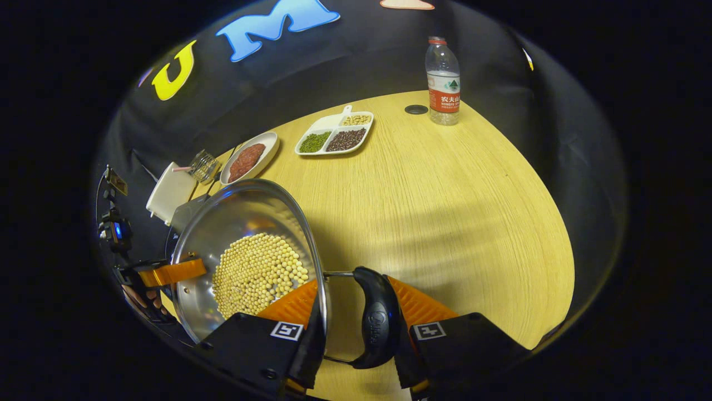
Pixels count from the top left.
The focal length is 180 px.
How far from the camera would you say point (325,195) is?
27.4 cm
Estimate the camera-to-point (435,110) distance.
27.8 cm
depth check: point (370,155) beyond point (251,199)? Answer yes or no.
yes
